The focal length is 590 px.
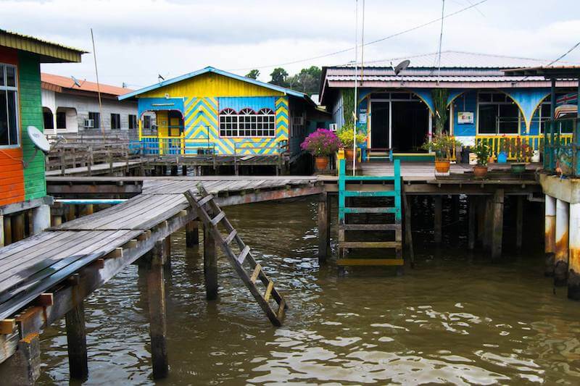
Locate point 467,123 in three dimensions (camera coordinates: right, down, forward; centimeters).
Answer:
(594, -232, 1975)

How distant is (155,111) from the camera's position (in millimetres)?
25938

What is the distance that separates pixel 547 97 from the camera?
19531 millimetres

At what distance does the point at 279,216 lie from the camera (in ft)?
69.4

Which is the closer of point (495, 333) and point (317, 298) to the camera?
point (495, 333)

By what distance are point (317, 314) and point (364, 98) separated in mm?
10530

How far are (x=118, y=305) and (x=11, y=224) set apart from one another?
9.07 ft

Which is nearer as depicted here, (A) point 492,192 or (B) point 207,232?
(B) point 207,232

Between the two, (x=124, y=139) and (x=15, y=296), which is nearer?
(x=15, y=296)

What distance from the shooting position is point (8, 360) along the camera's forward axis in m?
4.61

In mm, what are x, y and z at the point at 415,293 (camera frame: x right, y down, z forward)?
(2464, 1974, 11586)

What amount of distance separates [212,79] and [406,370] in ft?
61.3

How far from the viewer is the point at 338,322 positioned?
1008cm

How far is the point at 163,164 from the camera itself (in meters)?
23.2

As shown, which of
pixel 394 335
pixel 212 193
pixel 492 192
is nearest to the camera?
pixel 394 335

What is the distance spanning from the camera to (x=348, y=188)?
13.9m

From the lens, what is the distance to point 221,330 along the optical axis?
9.71 metres

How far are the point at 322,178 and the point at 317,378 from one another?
6647mm

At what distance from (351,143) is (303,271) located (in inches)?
192

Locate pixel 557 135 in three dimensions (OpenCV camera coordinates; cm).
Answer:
(561, -122, 1239)

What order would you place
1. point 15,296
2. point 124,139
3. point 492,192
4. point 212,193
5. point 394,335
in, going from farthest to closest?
point 124,139
point 492,192
point 212,193
point 394,335
point 15,296

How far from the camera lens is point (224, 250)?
938cm

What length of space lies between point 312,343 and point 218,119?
16931 millimetres
